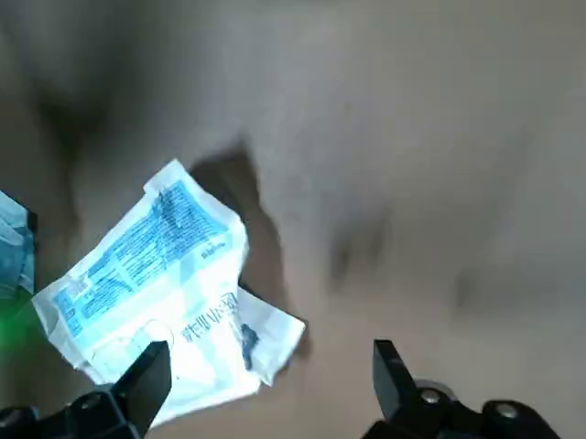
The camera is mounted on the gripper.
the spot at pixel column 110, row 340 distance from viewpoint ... 262 mm
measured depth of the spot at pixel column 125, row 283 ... 233 mm
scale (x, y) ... no scale in this image
